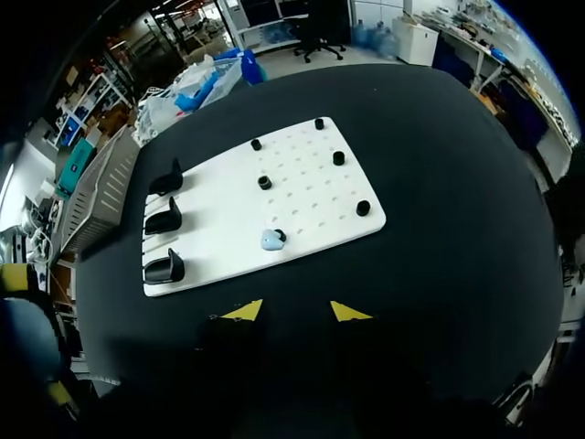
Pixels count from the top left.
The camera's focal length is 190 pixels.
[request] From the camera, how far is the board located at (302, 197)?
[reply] 0.186 m.
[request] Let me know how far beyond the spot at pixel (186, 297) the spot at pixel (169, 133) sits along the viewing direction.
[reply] 0.122 m.
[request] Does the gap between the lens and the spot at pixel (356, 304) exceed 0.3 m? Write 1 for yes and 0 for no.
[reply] 0
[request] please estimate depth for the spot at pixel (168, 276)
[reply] 0.157 m.
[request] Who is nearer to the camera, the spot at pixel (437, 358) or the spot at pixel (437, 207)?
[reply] The spot at pixel (437, 358).
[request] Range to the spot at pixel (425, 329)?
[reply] 0.132 m.
